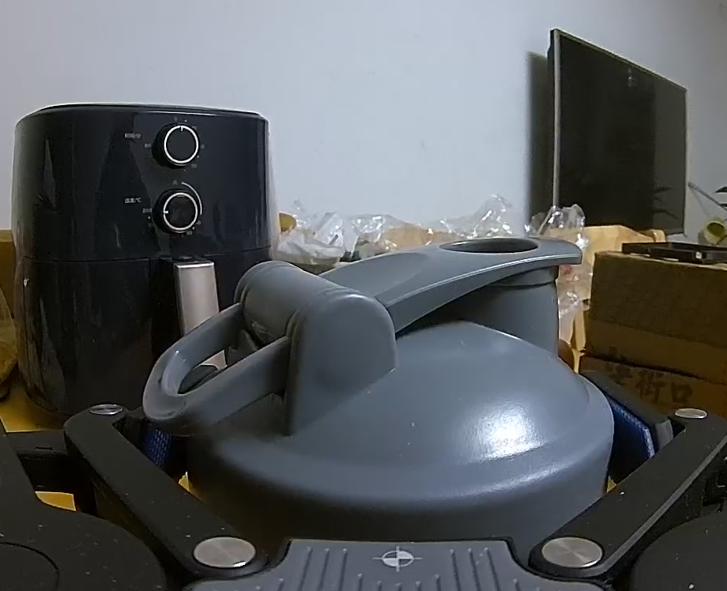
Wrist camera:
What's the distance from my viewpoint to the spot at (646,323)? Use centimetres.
~43.7 cm

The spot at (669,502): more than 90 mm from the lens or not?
no

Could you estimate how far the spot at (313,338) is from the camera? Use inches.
~3.5 in

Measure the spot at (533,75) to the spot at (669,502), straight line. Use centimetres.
~154.3 cm

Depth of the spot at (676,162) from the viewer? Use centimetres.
~184.0 cm

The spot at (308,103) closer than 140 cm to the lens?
yes

